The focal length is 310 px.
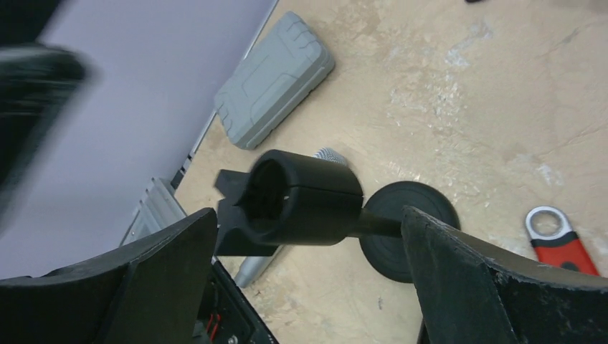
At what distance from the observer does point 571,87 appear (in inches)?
11.27

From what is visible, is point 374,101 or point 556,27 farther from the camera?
point 374,101

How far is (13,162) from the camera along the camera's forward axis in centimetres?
10.5

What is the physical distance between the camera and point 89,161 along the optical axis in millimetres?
549

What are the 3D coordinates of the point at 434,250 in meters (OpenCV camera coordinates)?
(0.044, 0.026, 0.110)

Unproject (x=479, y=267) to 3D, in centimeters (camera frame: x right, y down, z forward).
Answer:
(4.5, 2.4, 8.2)

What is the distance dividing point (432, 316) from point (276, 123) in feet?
1.31

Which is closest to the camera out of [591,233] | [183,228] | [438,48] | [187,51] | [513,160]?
[183,228]

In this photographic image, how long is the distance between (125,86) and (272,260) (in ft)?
1.26

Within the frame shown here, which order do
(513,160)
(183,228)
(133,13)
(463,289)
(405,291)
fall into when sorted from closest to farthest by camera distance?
(463,289) → (183,228) → (513,160) → (405,291) → (133,13)

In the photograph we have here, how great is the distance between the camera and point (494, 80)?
12.79 inches

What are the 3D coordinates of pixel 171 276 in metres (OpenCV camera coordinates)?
(-0.043, 0.031, 0.096)

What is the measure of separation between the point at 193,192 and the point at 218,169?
0.08 m

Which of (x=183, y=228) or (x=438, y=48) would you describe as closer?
(x=183, y=228)

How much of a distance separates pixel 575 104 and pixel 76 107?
25.73 inches

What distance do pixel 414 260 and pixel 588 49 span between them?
0.30 m

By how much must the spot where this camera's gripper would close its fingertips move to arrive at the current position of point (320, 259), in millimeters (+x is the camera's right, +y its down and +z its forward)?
(16, 82, 254)

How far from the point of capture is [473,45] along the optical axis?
34.4cm

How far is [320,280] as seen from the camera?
396mm

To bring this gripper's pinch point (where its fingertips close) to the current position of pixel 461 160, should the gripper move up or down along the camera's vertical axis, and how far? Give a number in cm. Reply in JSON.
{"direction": "up", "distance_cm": 4.2}

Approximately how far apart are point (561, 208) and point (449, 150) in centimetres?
11.2

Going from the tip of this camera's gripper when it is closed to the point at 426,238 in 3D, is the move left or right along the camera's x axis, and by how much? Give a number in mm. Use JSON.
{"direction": "right", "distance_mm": 46}

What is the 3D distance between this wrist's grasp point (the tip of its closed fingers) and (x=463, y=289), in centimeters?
7.5

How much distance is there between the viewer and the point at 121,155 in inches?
22.81

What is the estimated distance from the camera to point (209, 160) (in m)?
0.58

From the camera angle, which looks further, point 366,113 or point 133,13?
point 133,13

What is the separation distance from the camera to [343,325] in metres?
0.37
